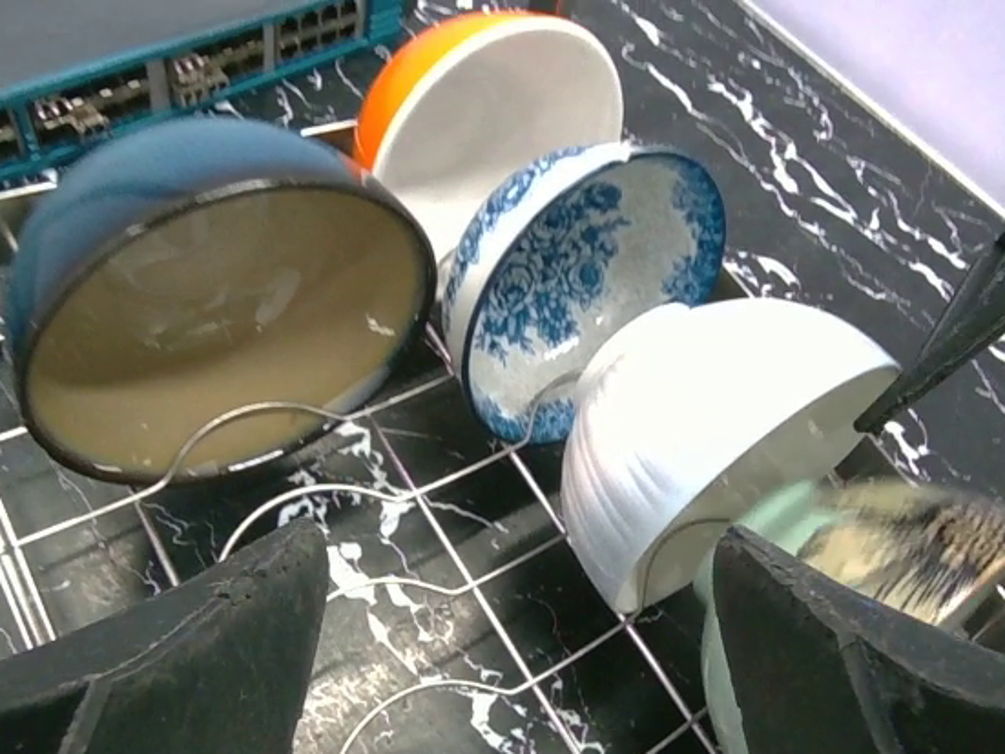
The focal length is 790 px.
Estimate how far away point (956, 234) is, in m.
0.536
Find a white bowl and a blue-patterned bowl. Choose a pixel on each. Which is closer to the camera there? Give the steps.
White bowl: at (725, 393), depth ≈ 21.6 cm
Blue-patterned bowl: at (595, 236), depth ≈ 32.1 cm
Comparison: 21.6 < 32.1
Closer: white bowl
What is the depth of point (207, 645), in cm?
9.5
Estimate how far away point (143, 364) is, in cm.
24.6
